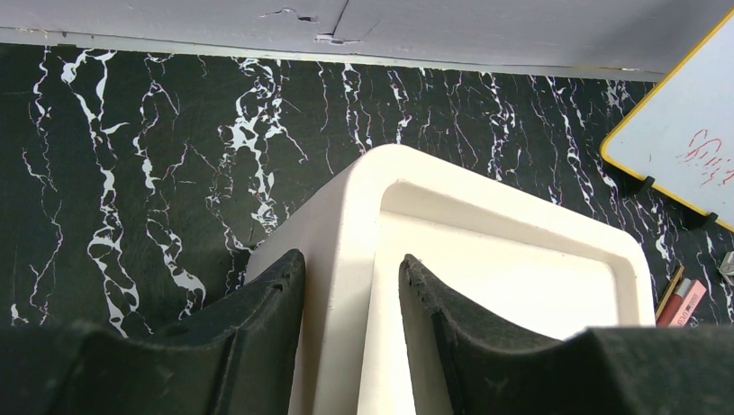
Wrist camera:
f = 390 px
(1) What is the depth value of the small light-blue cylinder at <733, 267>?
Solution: Roughly 65.6 cm.
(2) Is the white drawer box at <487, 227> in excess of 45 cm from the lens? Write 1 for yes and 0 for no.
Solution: 0
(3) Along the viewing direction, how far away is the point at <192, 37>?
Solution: Roughly 39.9 cm.
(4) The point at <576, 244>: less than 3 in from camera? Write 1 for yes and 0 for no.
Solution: 0
